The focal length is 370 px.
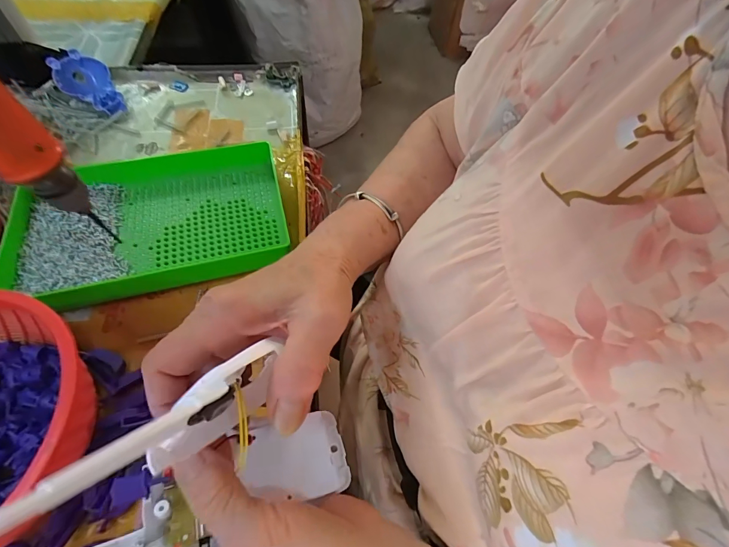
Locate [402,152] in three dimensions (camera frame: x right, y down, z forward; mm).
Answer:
(35, -109, 324)

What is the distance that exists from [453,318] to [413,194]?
5.29 inches

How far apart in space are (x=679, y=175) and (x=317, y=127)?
1289mm

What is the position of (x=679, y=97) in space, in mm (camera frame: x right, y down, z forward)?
(119, -66, 134)

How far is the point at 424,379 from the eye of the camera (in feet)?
0.824

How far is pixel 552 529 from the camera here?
0.485ft

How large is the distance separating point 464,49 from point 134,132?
175.8cm

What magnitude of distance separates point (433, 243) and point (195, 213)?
0.276 meters

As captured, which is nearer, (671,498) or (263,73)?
(671,498)

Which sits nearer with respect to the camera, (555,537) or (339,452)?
(555,537)

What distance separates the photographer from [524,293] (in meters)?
0.173

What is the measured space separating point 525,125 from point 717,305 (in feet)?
0.371

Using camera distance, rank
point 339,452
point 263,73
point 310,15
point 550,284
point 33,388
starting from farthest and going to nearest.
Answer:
1. point 310,15
2. point 263,73
3. point 33,388
4. point 339,452
5. point 550,284

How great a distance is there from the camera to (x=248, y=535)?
16.3cm

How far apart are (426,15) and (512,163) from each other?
2.349 m

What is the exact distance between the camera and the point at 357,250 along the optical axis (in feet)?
0.808

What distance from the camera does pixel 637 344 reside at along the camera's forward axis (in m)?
0.140

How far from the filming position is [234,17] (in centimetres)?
98.6

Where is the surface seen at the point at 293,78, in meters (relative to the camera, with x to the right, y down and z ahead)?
(-0.099, -0.273, 0.505)

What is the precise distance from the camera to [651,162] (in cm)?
14.1

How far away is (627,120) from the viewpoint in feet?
0.487

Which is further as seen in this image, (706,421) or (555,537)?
(555,537)

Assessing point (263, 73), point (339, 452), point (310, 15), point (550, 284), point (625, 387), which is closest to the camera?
point (625, 387)
